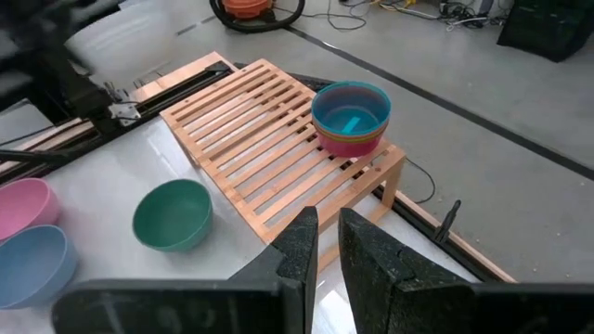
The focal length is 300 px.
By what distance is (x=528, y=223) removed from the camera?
1.410 m

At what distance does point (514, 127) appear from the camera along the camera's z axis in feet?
5.945

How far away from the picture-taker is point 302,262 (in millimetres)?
67

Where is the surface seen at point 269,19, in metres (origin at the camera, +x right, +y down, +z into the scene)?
(-0.330, -1.583, 3.170)

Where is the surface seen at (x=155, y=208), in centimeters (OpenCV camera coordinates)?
(-30.8, 8.5, 63.3)

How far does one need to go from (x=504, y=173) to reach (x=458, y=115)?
494 millimetres

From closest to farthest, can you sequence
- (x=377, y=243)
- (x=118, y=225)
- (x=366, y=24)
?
(x=377, y=243) < (x=118, y=225) < (x=366, y=24)

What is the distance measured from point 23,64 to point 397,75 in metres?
2.132

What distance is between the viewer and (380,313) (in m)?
0.065

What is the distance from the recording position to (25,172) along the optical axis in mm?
797

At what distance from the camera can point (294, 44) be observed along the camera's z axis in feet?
9.087

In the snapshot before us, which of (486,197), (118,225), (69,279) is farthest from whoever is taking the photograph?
(486,197)

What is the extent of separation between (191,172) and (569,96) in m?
2.387

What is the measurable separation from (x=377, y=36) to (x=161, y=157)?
97.12 inches

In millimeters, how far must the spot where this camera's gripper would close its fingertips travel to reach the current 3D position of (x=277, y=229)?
319

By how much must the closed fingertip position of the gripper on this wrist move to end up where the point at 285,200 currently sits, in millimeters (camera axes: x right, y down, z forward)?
(-33, 29, 331)

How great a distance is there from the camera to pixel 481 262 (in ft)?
1.655

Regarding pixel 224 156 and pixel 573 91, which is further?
pixel 573 91

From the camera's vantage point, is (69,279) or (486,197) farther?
(486,197)

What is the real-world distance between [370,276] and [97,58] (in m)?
0.492

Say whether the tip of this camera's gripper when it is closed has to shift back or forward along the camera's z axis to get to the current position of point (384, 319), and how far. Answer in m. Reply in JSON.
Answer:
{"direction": "back", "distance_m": 0.047}

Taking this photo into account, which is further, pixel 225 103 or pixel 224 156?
pixel 225 103

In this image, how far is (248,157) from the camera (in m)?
0.506

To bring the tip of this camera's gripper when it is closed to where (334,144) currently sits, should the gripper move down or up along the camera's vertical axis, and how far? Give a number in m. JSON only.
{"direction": "up", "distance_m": 0.055}

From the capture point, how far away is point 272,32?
2.983 meters

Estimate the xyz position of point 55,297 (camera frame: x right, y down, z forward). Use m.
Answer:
(-0.454, 0.239, 0.549)

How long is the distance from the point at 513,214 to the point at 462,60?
1.395 metres
